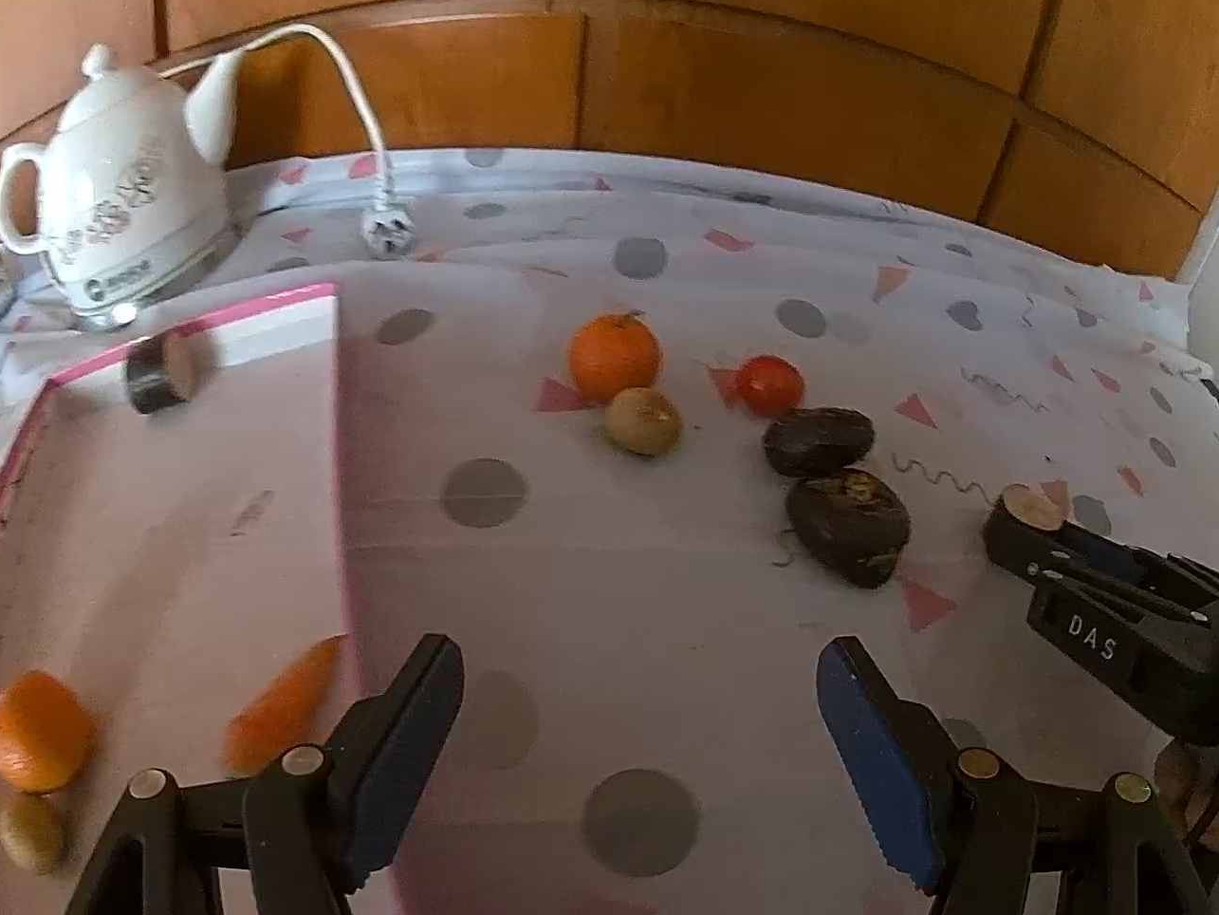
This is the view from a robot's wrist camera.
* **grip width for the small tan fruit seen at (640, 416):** 2.8 centimetres.
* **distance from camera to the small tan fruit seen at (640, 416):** 21.3 centimetres.
